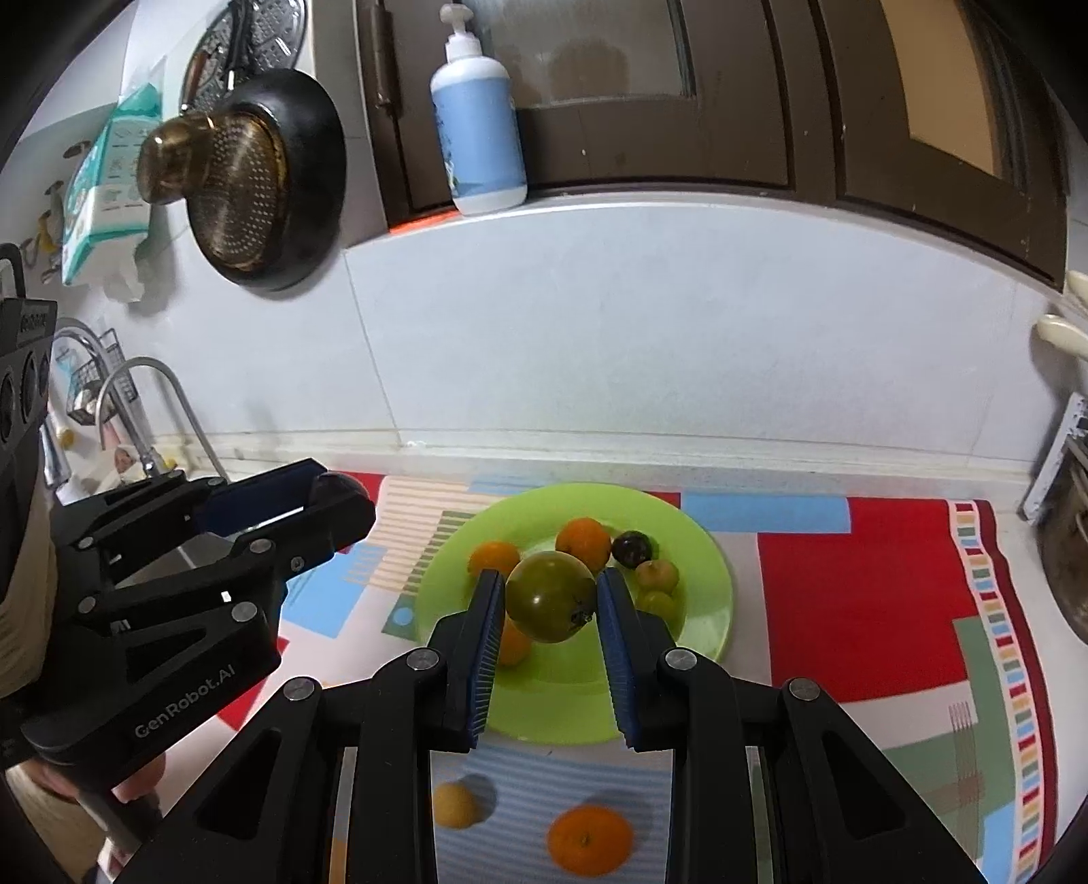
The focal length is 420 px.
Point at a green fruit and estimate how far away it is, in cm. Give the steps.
Pixel: (549, 590)
Opposite edges: (518, 627), (582, 564)
Span in the image = sqrt((582 - 518)^2 + (627 - 564)^2) = 90 px
Physical span ≈ 2.6 cm
Depth = focal length * physical span / span in the image = 420 * 2.6 / 90 = 12.1 cm
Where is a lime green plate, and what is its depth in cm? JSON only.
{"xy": [553, 698], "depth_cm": 22.2}
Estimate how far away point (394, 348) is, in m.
0.344
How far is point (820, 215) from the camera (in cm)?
20.5
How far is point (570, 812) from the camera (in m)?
0.155
